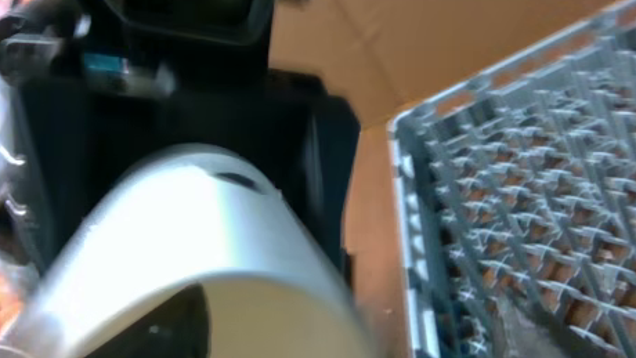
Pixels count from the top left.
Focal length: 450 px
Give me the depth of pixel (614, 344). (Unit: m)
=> 0.386
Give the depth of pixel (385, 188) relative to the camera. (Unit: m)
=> 0.784
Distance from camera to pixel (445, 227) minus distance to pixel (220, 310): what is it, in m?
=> 0.505
